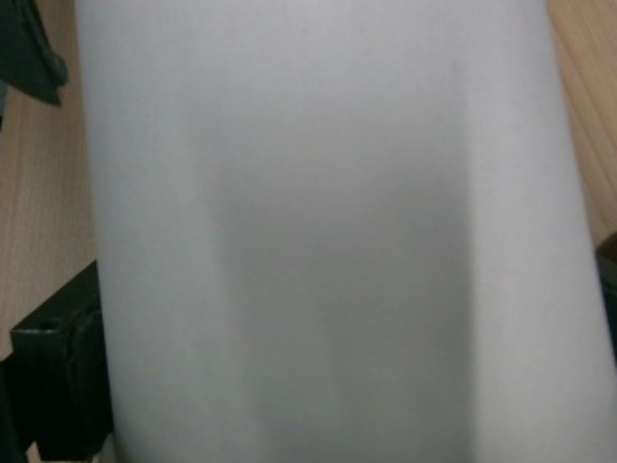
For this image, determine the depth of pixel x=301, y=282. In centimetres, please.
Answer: Looks like 5.2cm.
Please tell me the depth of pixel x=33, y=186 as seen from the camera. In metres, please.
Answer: About 0.156m.
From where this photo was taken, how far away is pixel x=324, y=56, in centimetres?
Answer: Pixel x=324, y=56 sits about 4.7cm away.
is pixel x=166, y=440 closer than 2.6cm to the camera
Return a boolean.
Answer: False
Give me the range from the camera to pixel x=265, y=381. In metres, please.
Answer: Looks like 0.055m.
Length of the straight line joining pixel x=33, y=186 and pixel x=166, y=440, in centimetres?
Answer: 13.6cm or so.
